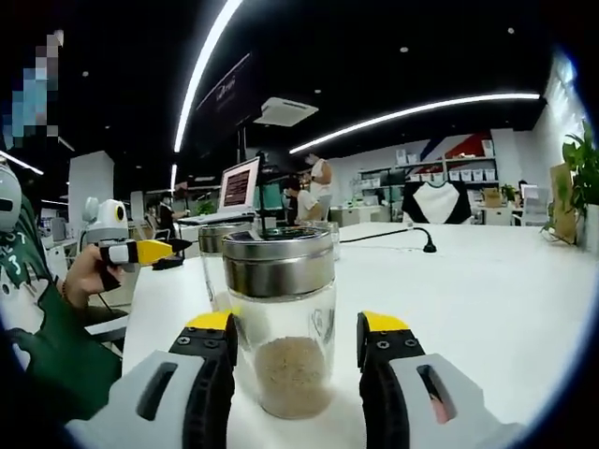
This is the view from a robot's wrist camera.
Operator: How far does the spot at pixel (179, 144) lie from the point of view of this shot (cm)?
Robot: Somewhere near 352.1 centimeters.
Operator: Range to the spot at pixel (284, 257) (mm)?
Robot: Approximately 77 millimeters.
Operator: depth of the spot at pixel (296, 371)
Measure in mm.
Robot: That's 81 millimeters.
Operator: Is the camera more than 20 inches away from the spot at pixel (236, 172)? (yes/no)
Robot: Yes
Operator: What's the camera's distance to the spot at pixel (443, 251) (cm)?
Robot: Approximately 40.1 centimeters.
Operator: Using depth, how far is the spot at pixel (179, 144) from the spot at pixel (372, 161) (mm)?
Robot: 4951 millimeters
